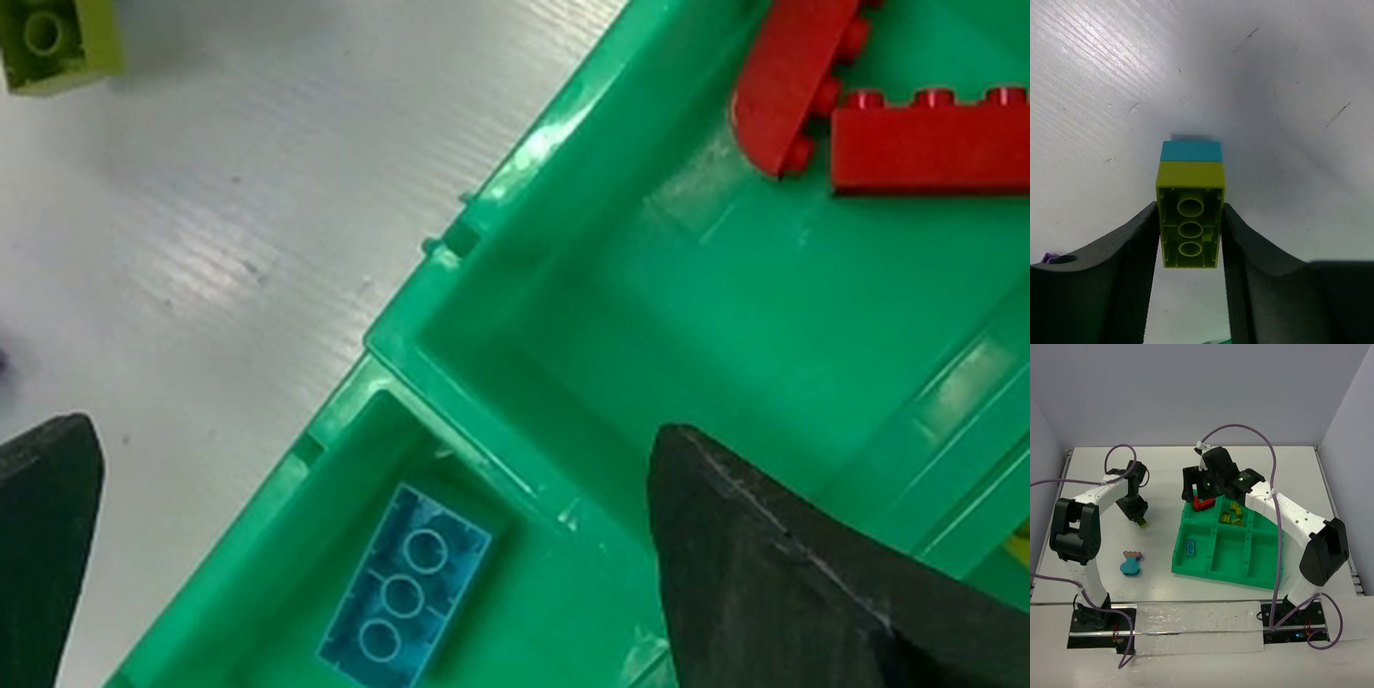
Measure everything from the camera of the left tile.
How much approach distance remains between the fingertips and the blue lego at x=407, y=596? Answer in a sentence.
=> In the gripper's forward direction, the gap from the tips to the blue lego at x=407, y=596 measures 0.073 metres.
